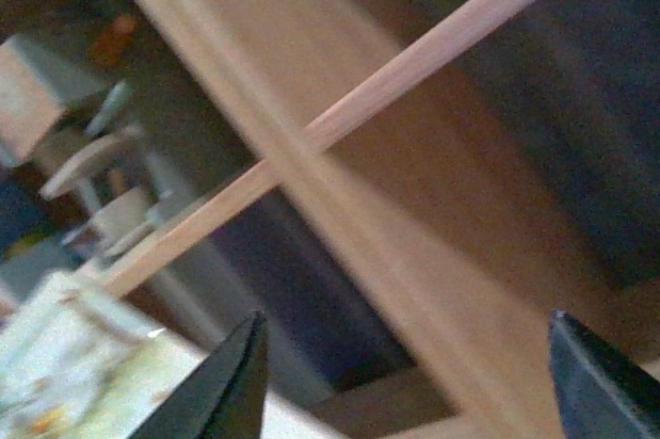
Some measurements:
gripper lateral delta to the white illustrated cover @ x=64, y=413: Left by 221 millimeters
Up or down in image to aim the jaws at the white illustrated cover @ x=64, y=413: Down
